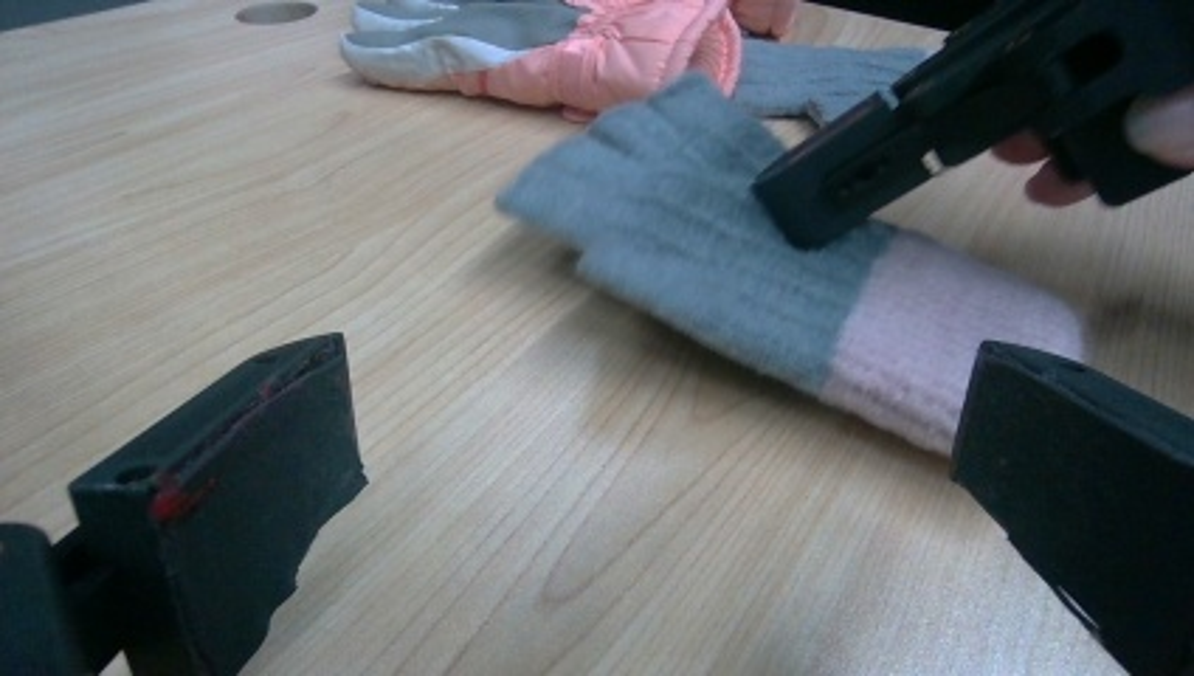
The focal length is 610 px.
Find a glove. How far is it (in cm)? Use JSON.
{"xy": [581, 54], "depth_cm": 25.2}
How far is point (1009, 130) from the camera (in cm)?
13.8
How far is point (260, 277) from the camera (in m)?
0.195
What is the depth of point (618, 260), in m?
0.162
